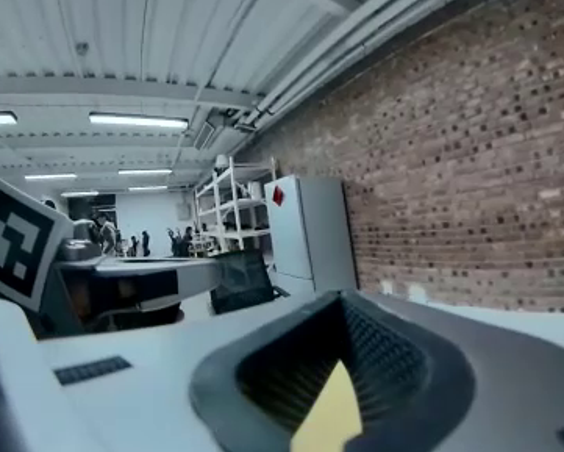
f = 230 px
(1) I'm checking: the surface at x=410, y=194 further than 8 feet from the camera?
A: No B: Yes
Solution: A
(2) What's the distance to the surface at x=260, y=11 from the camera position?
A: 16.2 feet B: 7.2 feet C: 4.8 feet D: 10.8 feet
Solution: C
(3) What's the distance to the surface at x=499, y=24 from the camera position?
A: 2.2 feet B: 1.0 feet C: 0.6 feet D: 1.5 feet
Solution: A
(4) From the camera, how far is the surface at x=367, y=97?
A: 5.5 feet B: 9.8 feet
Solution: A
(5) What distance is the surface at x=513, y=302 from the camera at?
A: 1.9 feet B: 6.1 feet C: 3.4 feet D: 10.8 feet
Solution: C
(6) Farther one, the surface at x=194, y=279 or the surface at x=425, y=177?
A: the surface at x=194, y=279 B: the surface at x=425, y=177
Solution: B
(7) Taking depth into account, what's the distance between the surface at x=410, y=194 and the surface at x=499, y=24?
A: 4.4 feet B: 8.0 feet
Solution: A
